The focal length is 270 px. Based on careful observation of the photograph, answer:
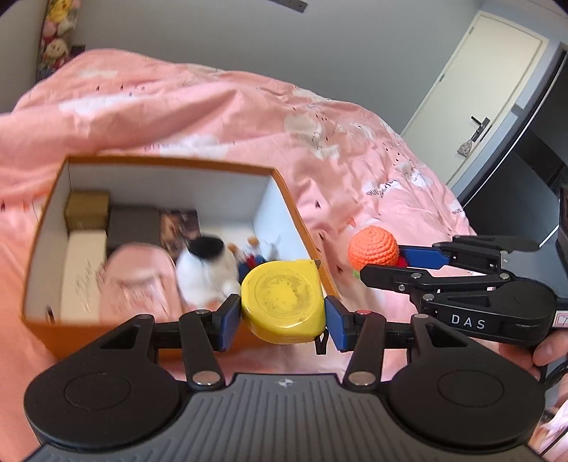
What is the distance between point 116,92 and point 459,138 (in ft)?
7.716

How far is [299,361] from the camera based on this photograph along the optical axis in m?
0.306

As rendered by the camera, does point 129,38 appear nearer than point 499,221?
Yes

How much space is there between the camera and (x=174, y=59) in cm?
142.8

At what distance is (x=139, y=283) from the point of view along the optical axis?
0.235m

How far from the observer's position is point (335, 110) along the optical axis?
1.121m

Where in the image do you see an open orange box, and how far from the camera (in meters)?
(273,214), 0.377 meters

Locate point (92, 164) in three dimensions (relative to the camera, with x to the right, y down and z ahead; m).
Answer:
(-0.237, -0.090, 0.254)

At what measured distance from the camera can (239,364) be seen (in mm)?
282

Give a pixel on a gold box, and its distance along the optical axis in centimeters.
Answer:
(87, 210), 25.7 centimeters

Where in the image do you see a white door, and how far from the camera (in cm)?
(476, 89), 156.0 cm

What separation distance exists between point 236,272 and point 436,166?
7.670 ft

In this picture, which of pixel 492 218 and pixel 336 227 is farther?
pixel 492 218

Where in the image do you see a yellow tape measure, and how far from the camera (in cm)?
(283, 301), 14.0 cm

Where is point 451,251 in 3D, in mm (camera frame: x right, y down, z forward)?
(138, 11, 188)

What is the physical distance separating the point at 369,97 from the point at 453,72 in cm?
92.8

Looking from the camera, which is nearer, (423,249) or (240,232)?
(423,249)

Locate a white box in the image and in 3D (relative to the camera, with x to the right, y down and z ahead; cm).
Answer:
[80, 269], at (-23.6, 3.7, 23.7)

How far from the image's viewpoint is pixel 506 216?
1.488 metres

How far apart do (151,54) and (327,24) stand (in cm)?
128.6

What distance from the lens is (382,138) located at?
1.186m

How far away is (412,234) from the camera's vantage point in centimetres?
43.6
